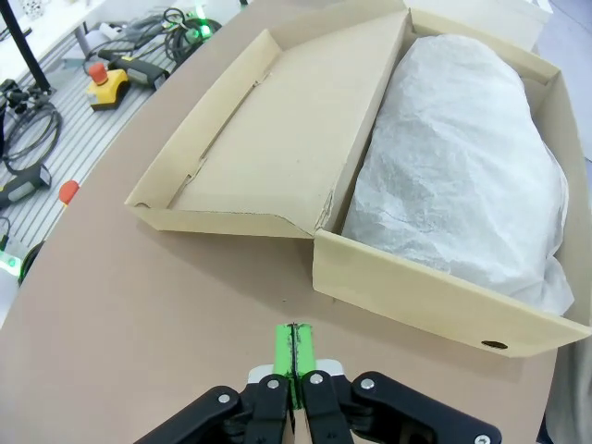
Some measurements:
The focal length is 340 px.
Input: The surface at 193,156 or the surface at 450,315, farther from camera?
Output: The surface at 193,156
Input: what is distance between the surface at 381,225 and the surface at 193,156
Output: 23.5 centimeters
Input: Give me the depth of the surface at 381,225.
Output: 24.7 centimeters
